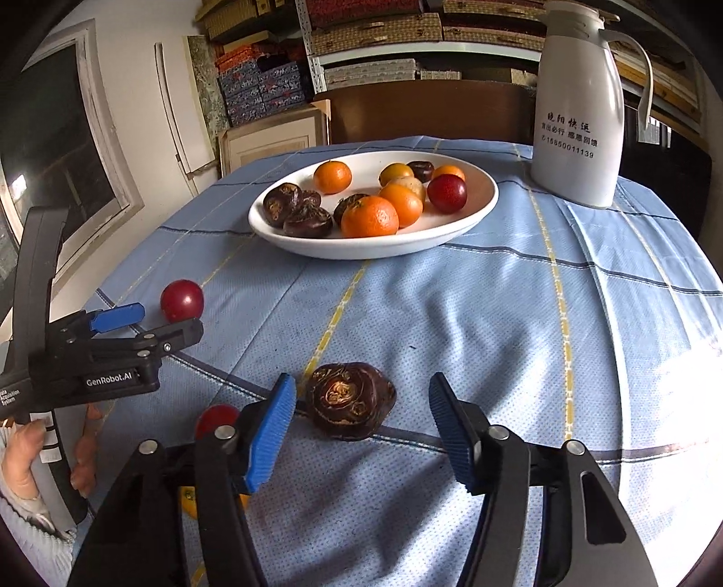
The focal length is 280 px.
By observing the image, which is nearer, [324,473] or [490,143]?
[324,473]

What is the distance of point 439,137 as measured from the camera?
0.930 metres

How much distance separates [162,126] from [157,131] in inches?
1.51

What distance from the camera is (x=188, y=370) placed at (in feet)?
0.568

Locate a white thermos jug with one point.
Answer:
(579, 112)

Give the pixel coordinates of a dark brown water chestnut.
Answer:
[350,400]

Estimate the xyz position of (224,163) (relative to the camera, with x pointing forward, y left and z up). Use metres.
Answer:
(1.200, 0.738, 0.765)

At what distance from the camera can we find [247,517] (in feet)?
0.330

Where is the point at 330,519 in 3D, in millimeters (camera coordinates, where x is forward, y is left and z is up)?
(99, 15, -96)

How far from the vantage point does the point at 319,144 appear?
1036 millimetres

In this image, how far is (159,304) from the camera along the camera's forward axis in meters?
0.239

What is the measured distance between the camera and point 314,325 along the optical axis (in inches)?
7.28

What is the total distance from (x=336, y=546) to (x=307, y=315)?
147mm

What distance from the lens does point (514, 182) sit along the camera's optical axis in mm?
308

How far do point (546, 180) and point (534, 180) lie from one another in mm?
26

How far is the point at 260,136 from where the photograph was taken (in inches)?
42.60

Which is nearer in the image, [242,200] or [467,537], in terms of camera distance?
[467,537]

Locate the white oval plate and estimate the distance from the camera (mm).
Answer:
(362, 250), 186 mm

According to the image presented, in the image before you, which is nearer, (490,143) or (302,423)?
(302,423)

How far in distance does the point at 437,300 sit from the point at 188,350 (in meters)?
0.191
